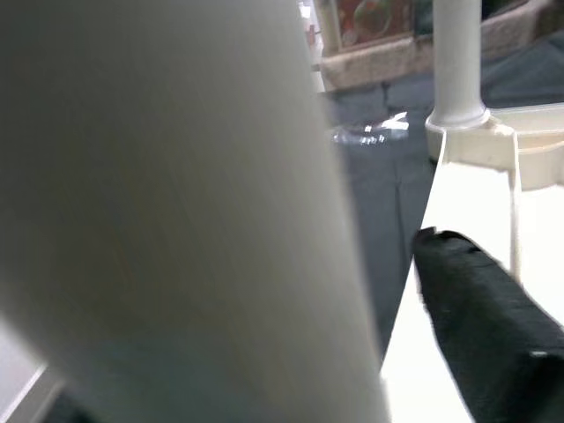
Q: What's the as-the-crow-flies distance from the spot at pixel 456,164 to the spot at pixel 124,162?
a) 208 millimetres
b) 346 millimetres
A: b
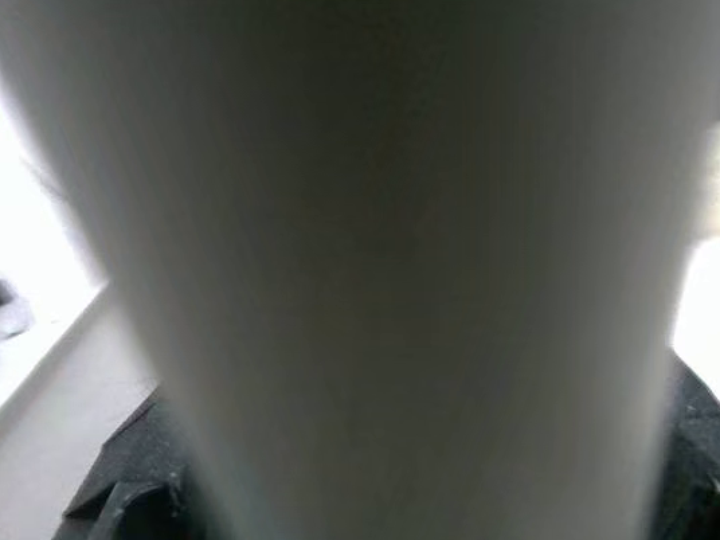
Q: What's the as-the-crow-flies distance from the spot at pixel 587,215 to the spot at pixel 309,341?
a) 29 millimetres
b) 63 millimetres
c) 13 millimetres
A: a
